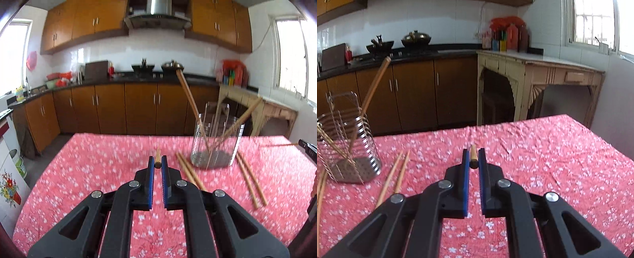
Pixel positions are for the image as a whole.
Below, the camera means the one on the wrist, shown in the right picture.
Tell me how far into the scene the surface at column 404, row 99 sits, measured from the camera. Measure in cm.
126.3 centimetres
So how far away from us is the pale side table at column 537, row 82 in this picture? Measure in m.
0.678 metres
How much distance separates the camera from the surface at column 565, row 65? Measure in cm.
66.4 centimetres
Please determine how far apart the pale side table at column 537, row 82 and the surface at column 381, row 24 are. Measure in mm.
1744 millimetres
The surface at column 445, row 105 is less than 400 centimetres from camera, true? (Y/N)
Y
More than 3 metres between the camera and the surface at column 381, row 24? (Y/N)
N
